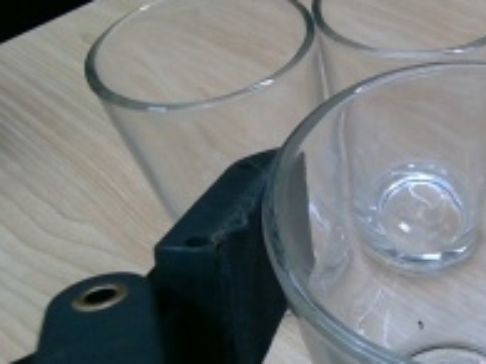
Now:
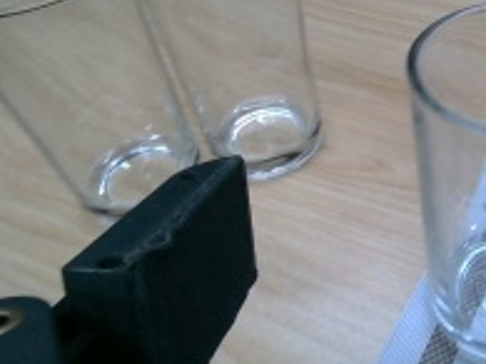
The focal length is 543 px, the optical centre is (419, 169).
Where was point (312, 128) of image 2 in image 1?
[475, 217]
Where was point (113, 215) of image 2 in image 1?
hidden
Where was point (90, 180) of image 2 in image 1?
hidden
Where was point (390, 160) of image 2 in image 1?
out of view
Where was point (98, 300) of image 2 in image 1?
on the gripper
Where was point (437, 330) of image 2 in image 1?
out of view
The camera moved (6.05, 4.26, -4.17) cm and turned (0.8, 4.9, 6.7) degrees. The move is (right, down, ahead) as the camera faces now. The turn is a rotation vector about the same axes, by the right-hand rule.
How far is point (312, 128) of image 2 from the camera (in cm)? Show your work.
Match in image 1: (475, 217)
Lens distortion: small
With the camera's turn undone = (475, 217) rotated by (-0.8, -4.9, -6.7) degrees = (434, 220)
Disparity in x = 434 − 312 = 122 px
Pixels from centre = 434 − 419 = 15 px
Depth = (focal length × move right − pixels from centre × move ahead) / disparity = (543 × 6.05 − 15 × (-4.17)) / 122 = (3285.15 − (-62.55)) / 122 = 3347.7 / 122 = 27.4 cm
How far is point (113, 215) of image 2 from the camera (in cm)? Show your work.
Match in image 1: hidden, so can't triangulate
Depth by eye ≈ 24.2 cm
